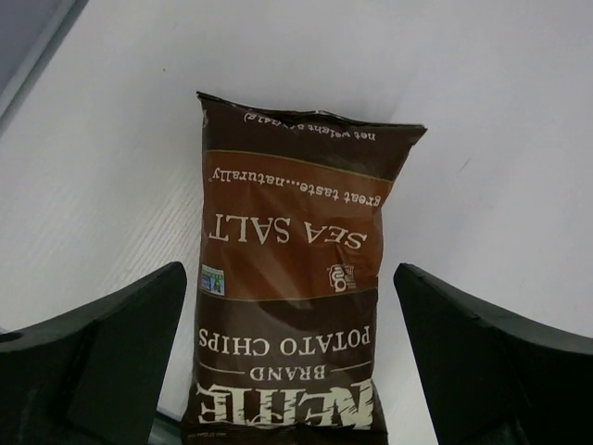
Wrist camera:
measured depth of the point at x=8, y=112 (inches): 11
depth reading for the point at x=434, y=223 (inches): 13
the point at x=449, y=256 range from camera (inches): 13
